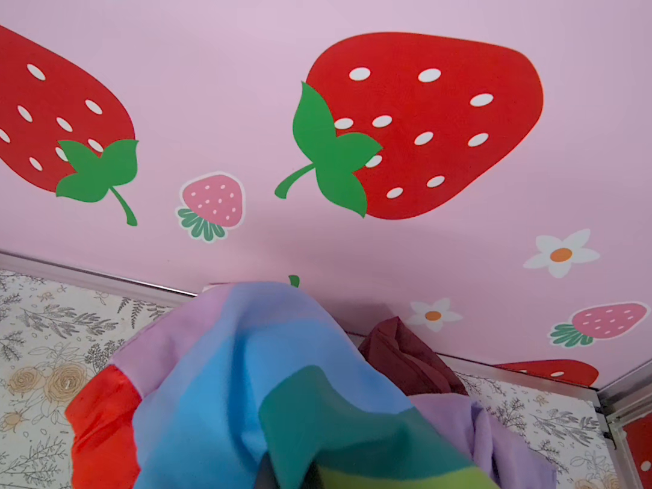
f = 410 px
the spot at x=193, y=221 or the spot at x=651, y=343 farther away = The spot at x=651, y=343.
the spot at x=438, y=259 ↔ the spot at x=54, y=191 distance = 42 centimeters.
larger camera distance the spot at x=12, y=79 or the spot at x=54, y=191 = The spot at x=54, y=191.
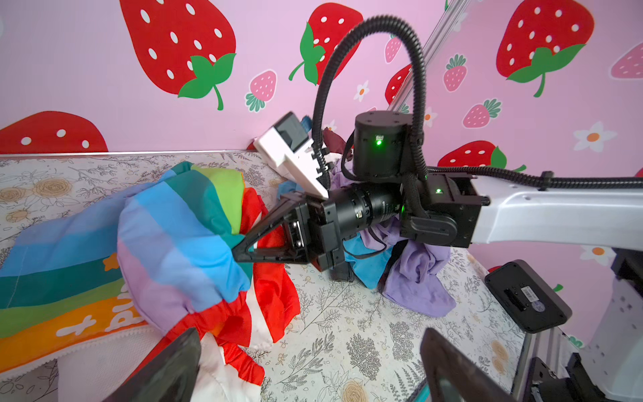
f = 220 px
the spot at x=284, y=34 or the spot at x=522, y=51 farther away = The spot at x=522, y=51.
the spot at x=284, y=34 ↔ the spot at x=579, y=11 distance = 63 centimeters.
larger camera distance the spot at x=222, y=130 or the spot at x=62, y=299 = The spot at x=222, y=130.
